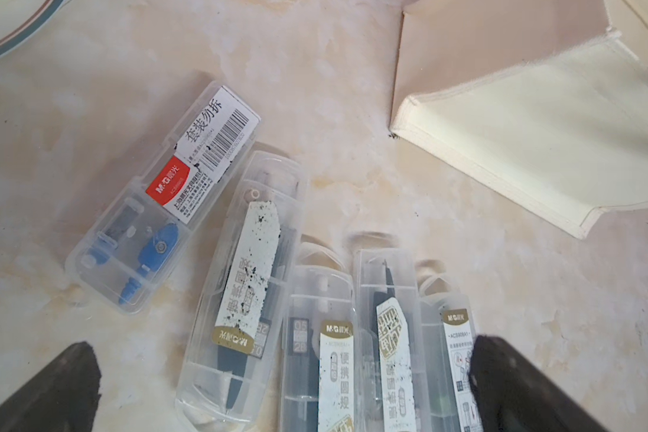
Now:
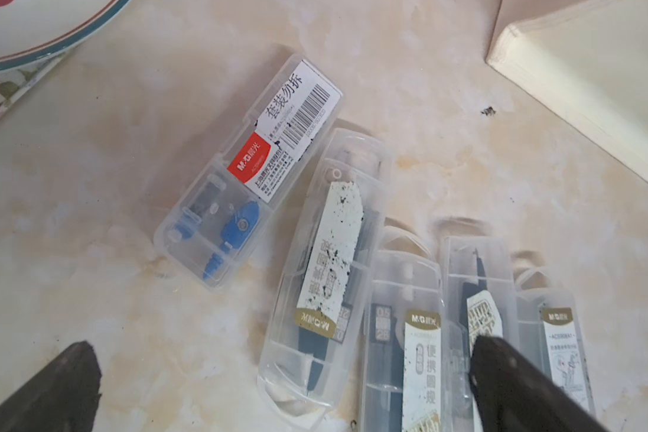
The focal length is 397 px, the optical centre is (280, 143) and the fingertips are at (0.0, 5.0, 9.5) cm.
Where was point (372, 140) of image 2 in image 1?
[289, 162]
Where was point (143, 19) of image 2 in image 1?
[58, 43]
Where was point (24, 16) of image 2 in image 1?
out of view
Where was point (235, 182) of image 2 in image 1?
[154, 204]
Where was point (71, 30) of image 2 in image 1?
out of view
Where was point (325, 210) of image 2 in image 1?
[244, 229]
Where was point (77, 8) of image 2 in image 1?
out of view
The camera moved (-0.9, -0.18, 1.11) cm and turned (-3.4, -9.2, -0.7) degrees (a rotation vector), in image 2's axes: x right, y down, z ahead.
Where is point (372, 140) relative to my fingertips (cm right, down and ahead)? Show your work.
In image 1: (289, 162)
Lens distortion: small
Without the rotation = (289, 162) rotated by (3.4, 9.2, 0.7) degrees = (353, 139)
Disparity in x = 353 - 372 = -19 px
Pixels from centre = 353 - 280 = 73 px
Depth = (focal length * move right - pixels from centre * move ahead) / disparity = (397 * (-0.9) - 73 * 1.11) / (-19) = (-357.3 - 81.03) / (-19) = -438.33 / (-19) = 23.1 cm
Right of the camera = (x - centre x) * depth / focal length = (372 - 280) * 23.1 / 397 = 5.4 cm
Down from the camera = (y - centre y) * depth / focal length = (140 - 143) * 23.1 / 397 = -0.2 cm
From the fingertips = (right, down, depth) - fingertips = (5.4, -0.2, 23.1) - (0.0, 5.0, 9.5) = (5.4, -5.2, 13.6) cm
Would closing now pinch that exact spot? no
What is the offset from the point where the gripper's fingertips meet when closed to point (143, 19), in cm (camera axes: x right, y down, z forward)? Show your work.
In image 1: (58, 43)
Lens distortion: small
Without the rotation = (58, 43) rotated by (3.4, 9.2, 0.7) degrees = (134, 23)
Disparity in x = 134 - 143 = -9 px, too small to triangulate
Depth ≈ 22.1 cm
Right of the camera ≈ -7.6 cm
Down from the camera ≈ -6.5 cm
From the fingertips = (right, down, depth) - fingertips = (-7.6, -6.5, 22.1) - (0.0, 5.0, 9.5) = (-7.6, -11.5, 12.6) cm
Would closing now pinch that exact spot? no
